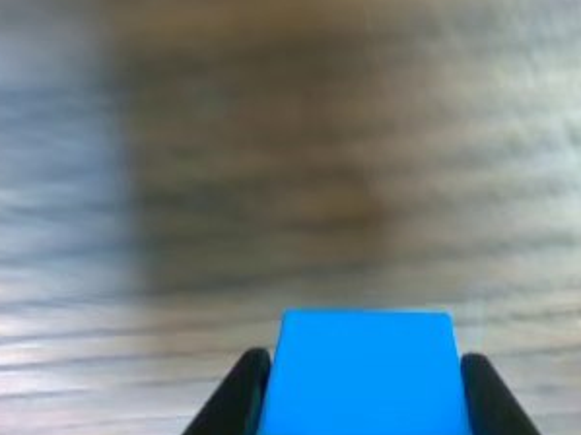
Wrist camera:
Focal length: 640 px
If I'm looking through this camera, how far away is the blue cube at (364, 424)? 7.8 cm
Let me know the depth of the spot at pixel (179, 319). 12.7 cm
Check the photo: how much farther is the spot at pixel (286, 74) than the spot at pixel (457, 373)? 2.0 cm
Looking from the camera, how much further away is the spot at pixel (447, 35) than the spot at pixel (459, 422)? 2.3 cm
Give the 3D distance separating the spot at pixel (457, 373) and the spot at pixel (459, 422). 0.9 cm
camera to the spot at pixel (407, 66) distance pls 10.4 cm
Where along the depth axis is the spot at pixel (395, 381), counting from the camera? 8.4 cm
